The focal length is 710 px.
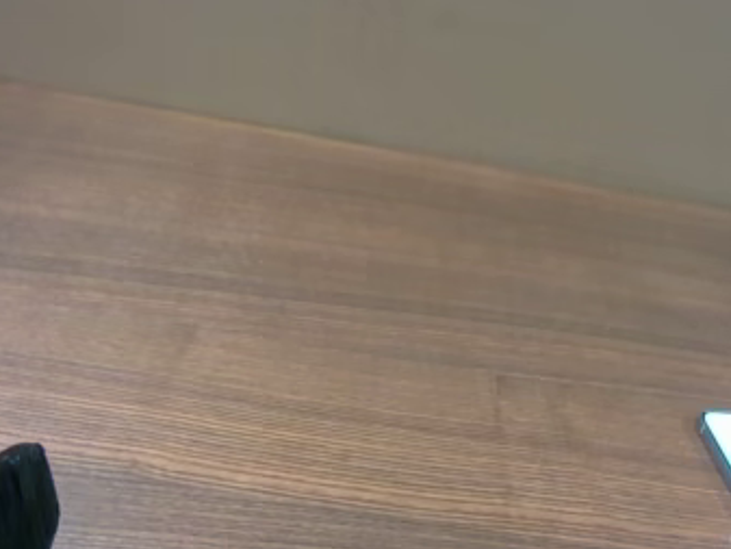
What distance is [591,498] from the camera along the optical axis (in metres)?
0.33

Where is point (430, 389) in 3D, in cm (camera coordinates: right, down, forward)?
(3.5, 6.0, 37.1)

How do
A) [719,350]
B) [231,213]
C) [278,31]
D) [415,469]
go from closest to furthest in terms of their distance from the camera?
[415,469]
[719,350]
[231,213]
[278,31]

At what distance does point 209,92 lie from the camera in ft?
2.00

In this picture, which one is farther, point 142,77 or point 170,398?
point 142,77

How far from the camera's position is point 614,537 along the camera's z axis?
1.014 feet

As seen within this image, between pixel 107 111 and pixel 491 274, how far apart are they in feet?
1.15

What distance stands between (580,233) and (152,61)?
0.38 metres

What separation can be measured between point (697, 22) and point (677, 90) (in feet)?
0.19

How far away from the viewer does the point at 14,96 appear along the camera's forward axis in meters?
0.59

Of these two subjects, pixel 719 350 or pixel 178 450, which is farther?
pixel 719 350

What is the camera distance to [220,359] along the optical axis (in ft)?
1.21

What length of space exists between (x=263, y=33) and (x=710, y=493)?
1.518ft

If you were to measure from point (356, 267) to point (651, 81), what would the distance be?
1.056ft

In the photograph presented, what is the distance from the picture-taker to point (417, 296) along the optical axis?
1.443 feet

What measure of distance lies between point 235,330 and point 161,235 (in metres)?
0.10

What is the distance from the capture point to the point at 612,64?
0.57 metres

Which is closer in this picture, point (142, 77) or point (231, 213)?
point (231, 213)

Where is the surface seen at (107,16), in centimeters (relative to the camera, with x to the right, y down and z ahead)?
(-21.2, -21.3, 57.7)

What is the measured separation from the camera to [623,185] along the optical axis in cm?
63.5

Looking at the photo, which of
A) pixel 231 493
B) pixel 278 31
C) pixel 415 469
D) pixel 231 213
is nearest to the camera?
pixel 231 493

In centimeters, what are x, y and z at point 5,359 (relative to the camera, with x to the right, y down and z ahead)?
(-17.0, 4.0, 34.4)

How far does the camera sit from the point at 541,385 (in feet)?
1.27
